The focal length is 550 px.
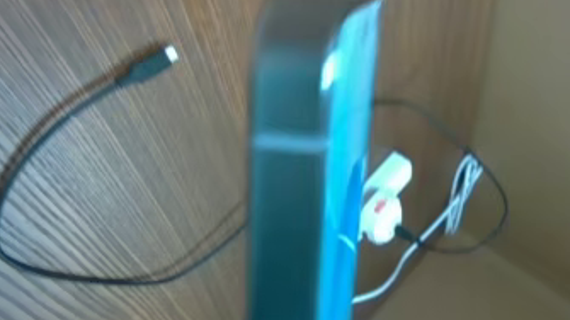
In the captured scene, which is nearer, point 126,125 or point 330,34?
point 330,34

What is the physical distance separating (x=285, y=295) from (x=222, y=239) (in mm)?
439

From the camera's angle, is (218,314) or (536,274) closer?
(218,314)

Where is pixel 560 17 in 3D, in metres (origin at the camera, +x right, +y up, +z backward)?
(0.314, 0.163, -0.610)

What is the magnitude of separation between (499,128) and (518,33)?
0.600 ft

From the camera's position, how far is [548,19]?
0.62 meters

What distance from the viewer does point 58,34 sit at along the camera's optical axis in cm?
29.3

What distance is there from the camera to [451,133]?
2.594 feet

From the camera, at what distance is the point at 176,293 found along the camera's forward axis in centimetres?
48.6

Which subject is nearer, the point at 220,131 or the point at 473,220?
the point at 220,131

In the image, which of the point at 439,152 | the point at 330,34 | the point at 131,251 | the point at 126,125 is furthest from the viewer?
the point at 439,152

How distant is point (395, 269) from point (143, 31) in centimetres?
71.2

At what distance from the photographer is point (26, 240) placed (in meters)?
0.34

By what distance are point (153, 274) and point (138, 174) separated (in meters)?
0.11

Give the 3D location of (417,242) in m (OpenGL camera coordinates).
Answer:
(0.235, -0.145, -0.948)

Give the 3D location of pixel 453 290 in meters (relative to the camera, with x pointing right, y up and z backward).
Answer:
(0.316, -0.244, -0.993)

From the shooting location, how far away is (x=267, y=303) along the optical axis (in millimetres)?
63

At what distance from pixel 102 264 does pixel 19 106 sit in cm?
14.4

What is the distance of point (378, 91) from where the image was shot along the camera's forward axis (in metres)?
0.57

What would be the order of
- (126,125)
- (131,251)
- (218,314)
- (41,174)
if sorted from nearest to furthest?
(41,174), (126,125), (131,251), (218,314)

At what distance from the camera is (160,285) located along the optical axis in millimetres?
463

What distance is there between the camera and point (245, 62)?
1.316 ft

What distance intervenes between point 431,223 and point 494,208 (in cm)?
11.5
